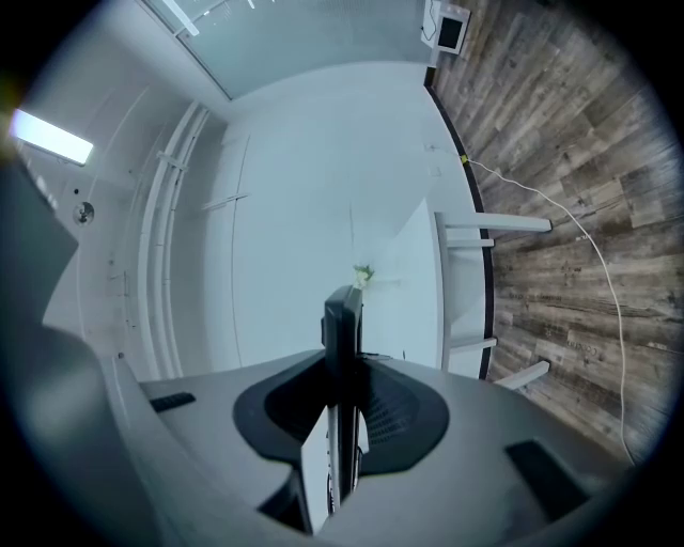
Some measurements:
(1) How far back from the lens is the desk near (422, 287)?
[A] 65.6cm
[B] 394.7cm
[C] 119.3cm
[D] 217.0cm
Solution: A
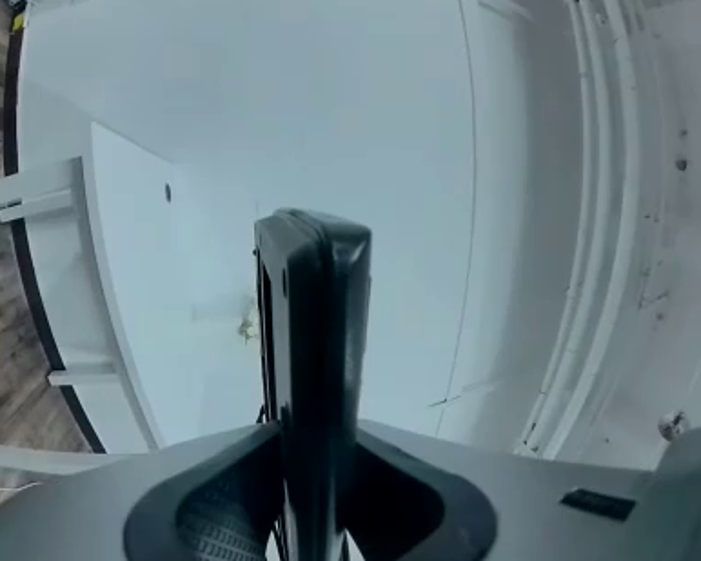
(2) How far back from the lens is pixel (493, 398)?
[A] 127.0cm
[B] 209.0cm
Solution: B
